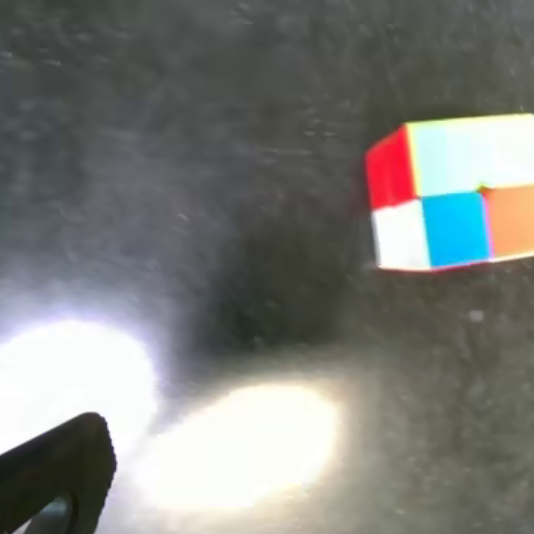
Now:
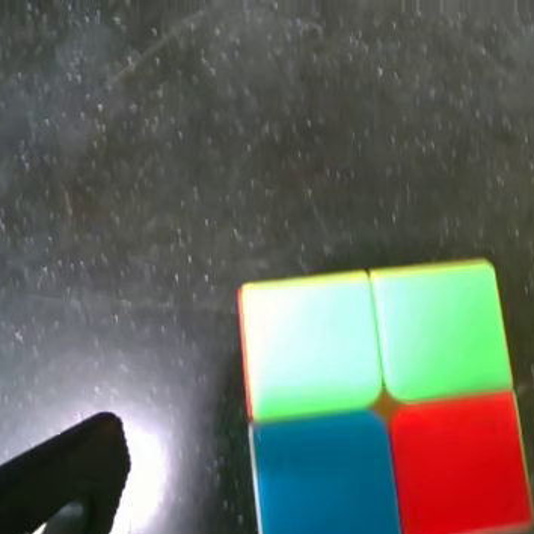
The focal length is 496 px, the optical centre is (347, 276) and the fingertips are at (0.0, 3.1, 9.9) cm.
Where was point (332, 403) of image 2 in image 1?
[458, 188]
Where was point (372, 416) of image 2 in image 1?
[477, 194]
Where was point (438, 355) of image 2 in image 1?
[508, 164]
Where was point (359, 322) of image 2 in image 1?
[471, 145]
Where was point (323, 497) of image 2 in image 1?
[455, 234]
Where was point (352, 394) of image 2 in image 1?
[467, 183]
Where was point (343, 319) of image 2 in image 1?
[464, 143]
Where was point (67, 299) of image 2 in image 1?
[235, 148]
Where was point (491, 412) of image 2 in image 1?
out of view
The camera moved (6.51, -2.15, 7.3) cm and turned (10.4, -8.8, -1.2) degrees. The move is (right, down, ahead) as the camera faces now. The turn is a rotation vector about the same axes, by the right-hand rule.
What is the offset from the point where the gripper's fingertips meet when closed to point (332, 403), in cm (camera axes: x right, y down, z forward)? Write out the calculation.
Match in image 1: (458, 188)
Lens distortion: small
Without the rotation = (458, 188) rotated by (-10.4, 8.8, 1.2) degrees = (540, 280)
Shift in x = 540 - 332 = 208 px
Pixels from centre = 540 - 347 = 193 px
Depth = (focal length * move right - pixels from centre * move ahead) / shift = (496 * 6.51 - 193 * 7.3) / 208 = (3228.96 - 1408.9) / 208 = 1820.06 / 208 = 8.8 cm
Right of the camera = (x - centre x) * depth / focal length = (332 - 347) * 8.8 / 496 = -0.3 cm
Down from the camera = (y - centre y) * depth / focal length = (403 - 276) * 8.8 / 496 = 2.3 cm
Offset = (right, down, depth) - fingertips = (-0.3, 2.3, 8.8) - (0.0, 3.1, 9.9) = (-0.3, -0.8, -1.1) cm
Between the fingers? maybe
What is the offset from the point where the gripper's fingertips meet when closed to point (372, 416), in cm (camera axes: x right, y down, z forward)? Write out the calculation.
Match in image 1: (477, 194)
Lens distortion: small
Without the rotation = (477, 194) rotated by (-10.4, 8.8, 1.2) degrees = (561, 287)
Shift in x = 561 - 372 = 189 px
Pixels from centre = 561 - 347 = 214 px
Depth = (focal length * move right - pixels from centre * move ahead) / shift = (496 * 6.51 - 214 * 7.3) / 189 = (3228.96 - 1562.2) / 189 = 1666.76 / 189 = 8.8 cm
Right of the camera = (x - centre x) * depth / focal length = (372 - 347) * 8.8 / 496 = 0.4 cm
Down from the camera = (y - centre y) * depth / focal length = (416 - 276) * 8.8 / 496 = 2.5 cm
Offset = (right, down, depth) - fingertips = (0.4, 2.5, 8.8) - (0.0, 3.1, 9.9) = (0.4, -0.6, -1.1) cm
Between the fingers? maybe
